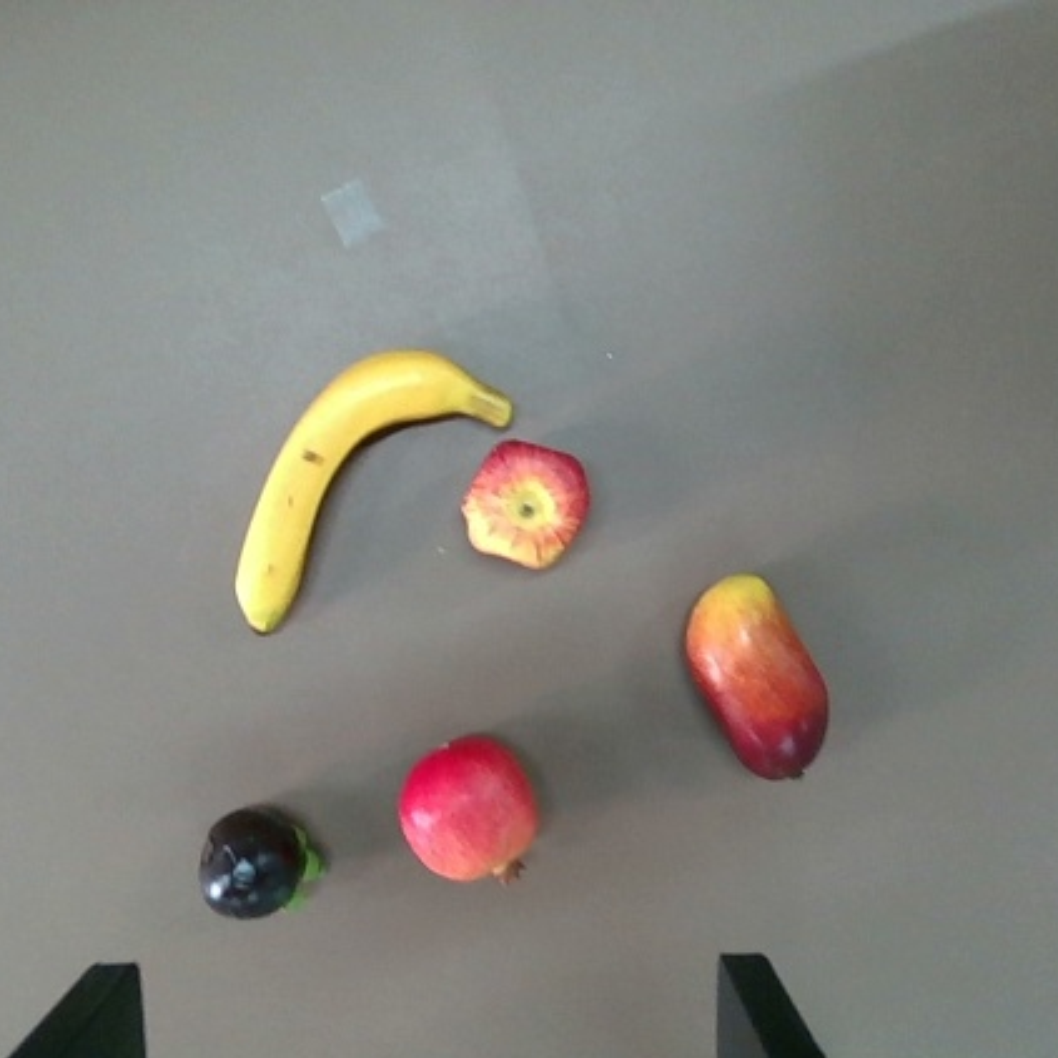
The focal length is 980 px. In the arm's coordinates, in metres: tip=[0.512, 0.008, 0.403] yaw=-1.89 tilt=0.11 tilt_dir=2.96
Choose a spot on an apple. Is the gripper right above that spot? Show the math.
Apple: pixel (525, 500)
Where the gripper would land: (470, 582)
Error right in the picture: about 0.030 m
Error up in the picture: about 0.051 m
Picture right, in the arm's axes = (cos(yaw), sin(yaw)) = (cos(-1.89), sin(-1.89)) = (-0.314, -0.949)
Picture up, in the arm's axes = (-sin(yaw), cos(yaw)) = (0.949, -0.314)
Move = error right * picture right + error up * picture up = 0.030 * (-0.314, -0.949) + 0.051 * (0.949, -0.314) = (0.039, -0.044) m
Goal = tip + move = (0.512, 0.008) + (0.039, -0.044) = (0.551, -0.036) m
Distance to move = sqrt(0.039^2 + (-0.044)^2) = 0.059 m
Lined up (within 0.02 m)? 0.059 >= 0.02, so no
